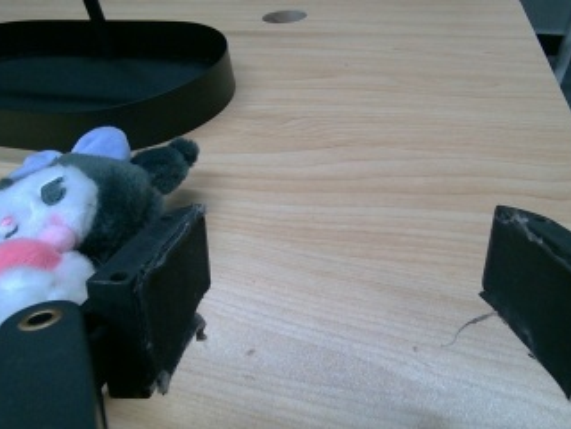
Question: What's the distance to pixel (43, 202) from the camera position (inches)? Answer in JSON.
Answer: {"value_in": 5.4}

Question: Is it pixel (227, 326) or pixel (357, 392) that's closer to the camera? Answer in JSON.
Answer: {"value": "pixel (357, 392)"}

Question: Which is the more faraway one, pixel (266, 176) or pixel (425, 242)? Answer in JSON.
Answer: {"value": "pixel (266, 176)"}

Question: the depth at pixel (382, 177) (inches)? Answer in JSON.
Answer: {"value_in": 7.9}

